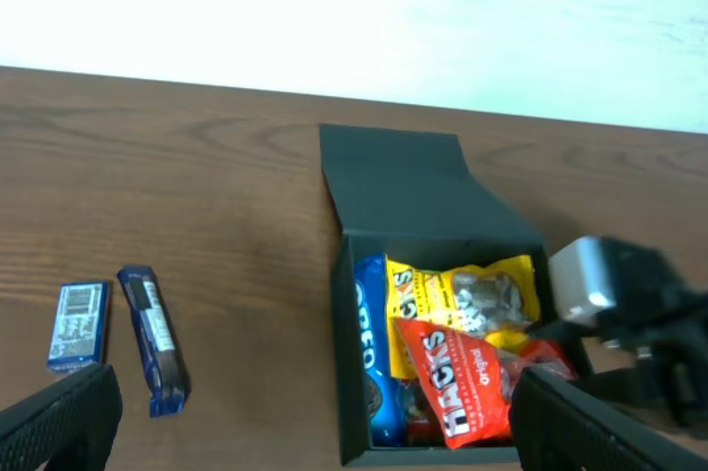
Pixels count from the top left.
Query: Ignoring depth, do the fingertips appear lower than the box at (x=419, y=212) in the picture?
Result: Yes
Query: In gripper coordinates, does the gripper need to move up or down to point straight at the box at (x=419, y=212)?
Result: Down
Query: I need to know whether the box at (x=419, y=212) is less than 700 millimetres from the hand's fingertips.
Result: Yes
